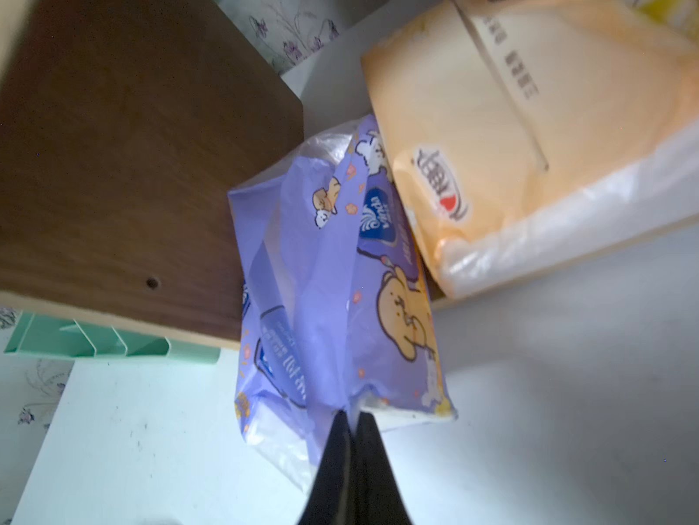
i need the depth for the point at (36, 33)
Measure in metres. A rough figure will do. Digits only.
0.11
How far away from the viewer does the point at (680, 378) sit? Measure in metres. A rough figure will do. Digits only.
0.10
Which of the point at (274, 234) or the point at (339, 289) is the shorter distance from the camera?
point at (339, 289)
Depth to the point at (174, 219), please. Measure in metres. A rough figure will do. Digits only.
0.14
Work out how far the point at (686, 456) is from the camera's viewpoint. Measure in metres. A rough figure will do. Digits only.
0.10
